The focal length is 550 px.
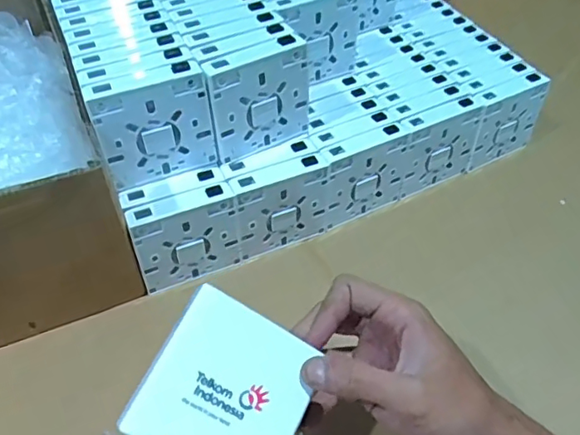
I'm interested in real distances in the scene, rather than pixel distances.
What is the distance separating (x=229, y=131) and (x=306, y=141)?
0.246ft

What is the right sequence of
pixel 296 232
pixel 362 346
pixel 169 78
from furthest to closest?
pixel 296 232, pixel 169 78, pixel 362 346

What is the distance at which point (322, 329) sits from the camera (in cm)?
32.7

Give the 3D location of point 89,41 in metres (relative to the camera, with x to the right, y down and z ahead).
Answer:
(-0.158, -0.138, 0.429)

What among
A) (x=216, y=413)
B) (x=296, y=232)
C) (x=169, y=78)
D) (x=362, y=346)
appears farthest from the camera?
(x=296, y=232)

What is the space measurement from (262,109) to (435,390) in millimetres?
260

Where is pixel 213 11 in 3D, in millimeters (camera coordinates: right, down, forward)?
(-66, -176, 465)

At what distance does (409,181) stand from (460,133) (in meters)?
0.07

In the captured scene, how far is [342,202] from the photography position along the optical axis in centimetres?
50.9

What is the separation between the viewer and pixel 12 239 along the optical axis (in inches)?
14.79

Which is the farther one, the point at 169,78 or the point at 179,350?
the point at 169,78

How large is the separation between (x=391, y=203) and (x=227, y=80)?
0.23m

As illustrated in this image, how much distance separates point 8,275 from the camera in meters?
0.40

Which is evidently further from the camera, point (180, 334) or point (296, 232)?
point (296, 232)

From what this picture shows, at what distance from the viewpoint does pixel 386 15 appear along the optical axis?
612 mm

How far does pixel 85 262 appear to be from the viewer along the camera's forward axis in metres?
0.41

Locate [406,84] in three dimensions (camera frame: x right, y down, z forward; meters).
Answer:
(0.117, -0.133, 0.544)

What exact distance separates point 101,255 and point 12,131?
12.7cm

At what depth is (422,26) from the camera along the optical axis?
0.62 metres

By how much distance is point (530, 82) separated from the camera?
539mm

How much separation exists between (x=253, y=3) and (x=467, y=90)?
224mm

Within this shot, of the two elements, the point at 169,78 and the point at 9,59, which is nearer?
the point at 169,78

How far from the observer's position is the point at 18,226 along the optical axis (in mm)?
368
